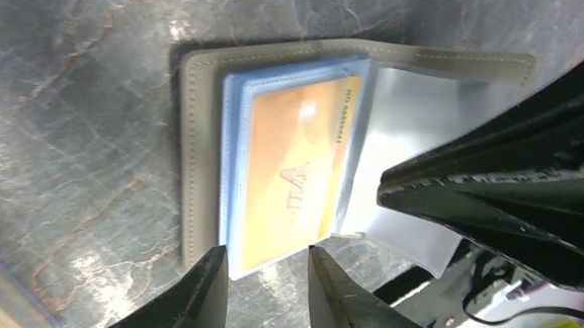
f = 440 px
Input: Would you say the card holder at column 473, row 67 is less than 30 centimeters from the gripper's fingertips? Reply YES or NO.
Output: YES
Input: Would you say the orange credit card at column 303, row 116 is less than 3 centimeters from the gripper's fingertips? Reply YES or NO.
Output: NO
